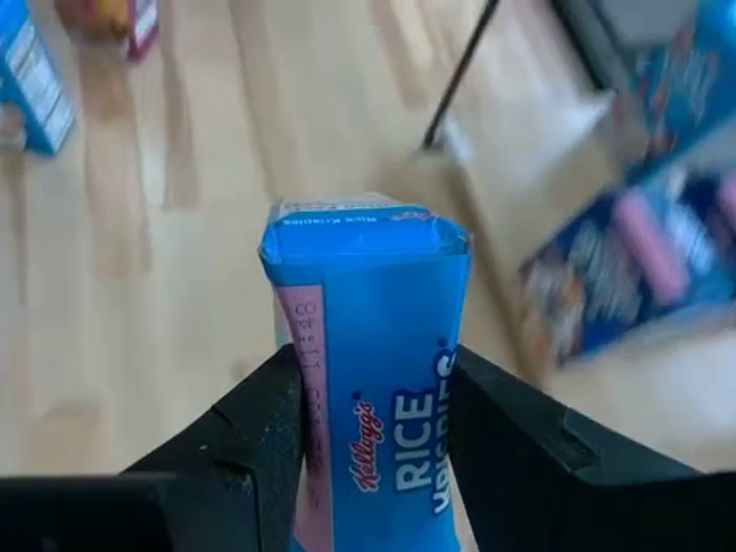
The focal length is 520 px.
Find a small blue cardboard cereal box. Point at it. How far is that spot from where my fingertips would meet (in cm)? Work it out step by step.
Where the fingertips would meet: pixel (385, 372), depth ≈ 10.9 cm
Small blue cardboard cereal box: pixel (627, 272), depth ≈ 25.9 cm
Forward = object depth − fingertip depth = 25.9 − 10.9 = 15.0 cm
Right of the fingertips ≈ 13.7 cm
Down from the fingertips ≈ -2.4 cm
Straight-line distance = √(forward² + right² + down²) = √(15.0² + 13.7² + (-2.4)²) = 20.5 cm
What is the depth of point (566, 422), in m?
0.07
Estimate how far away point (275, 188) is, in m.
0.43
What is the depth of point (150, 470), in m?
0.06
